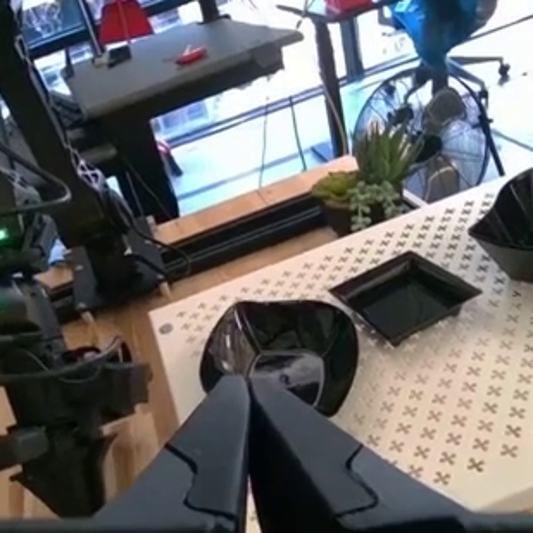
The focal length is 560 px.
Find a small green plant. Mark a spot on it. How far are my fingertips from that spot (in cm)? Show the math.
Where the fingertips would meet: pixel (251, 395), depth: about 10.9 cm
Small green plant: pixel (385, 147), depth: about 64.9 cm
Ahead = object depth - fingertip depth = 64.9 - 10.9 = 54.0 cm
Right of the fingertips: about 20.8 cm
Down from the fingertips: about -19.7 cm
Straight-line distance = sqrt(ahead^2 + right^2 + down^2) = sqrt(54.0^2 + 20.8^2 + (-19.7)^2) = 61.1 cm
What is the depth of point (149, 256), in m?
0.750
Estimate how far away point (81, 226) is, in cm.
66.4
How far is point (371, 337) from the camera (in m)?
0.323
